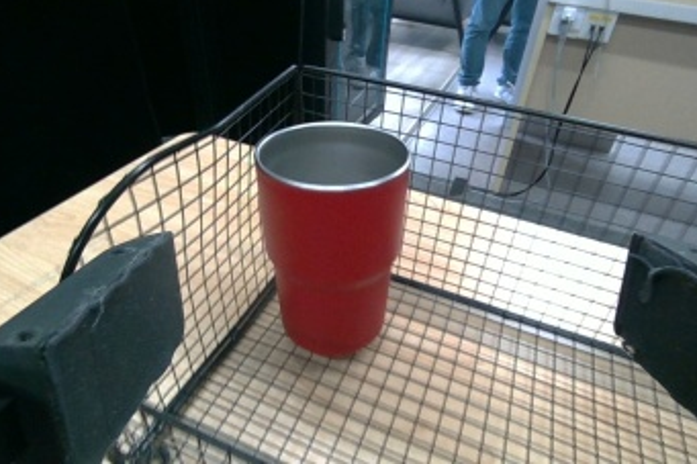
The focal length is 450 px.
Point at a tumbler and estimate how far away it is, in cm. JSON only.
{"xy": [334, 240], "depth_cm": 22.5}
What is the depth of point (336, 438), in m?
0.25
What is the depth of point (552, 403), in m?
0.28
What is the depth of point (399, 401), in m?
0.27
